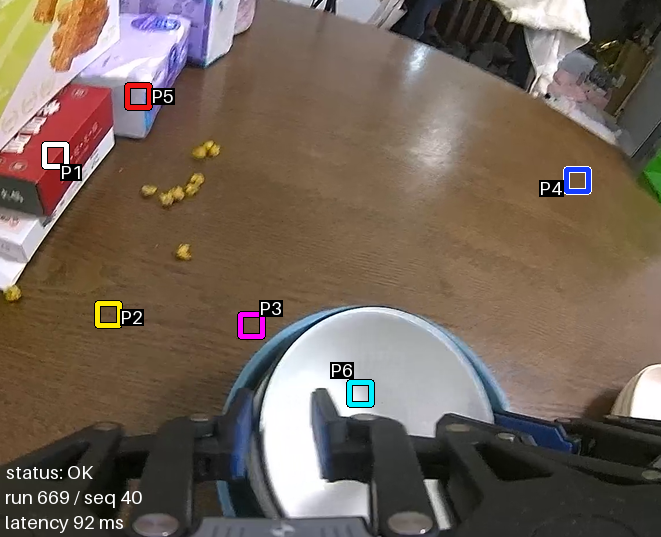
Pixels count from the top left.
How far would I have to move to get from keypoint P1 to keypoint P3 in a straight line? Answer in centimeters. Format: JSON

{"estimate_cm": 17.6}

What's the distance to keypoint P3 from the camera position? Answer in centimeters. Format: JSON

{"estimate_cm": 28.1}

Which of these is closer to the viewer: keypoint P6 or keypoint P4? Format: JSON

{"estimate": "keypoint P6"}

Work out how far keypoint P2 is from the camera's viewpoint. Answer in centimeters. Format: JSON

{"estimate_cm": 25.3}

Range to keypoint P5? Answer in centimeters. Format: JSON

{"estimate_cm": 31.0}

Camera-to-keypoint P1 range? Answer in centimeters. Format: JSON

{"estimate_cm": 23.7}

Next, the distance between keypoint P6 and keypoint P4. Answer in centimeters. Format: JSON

{"estimate_cm": 55.2}

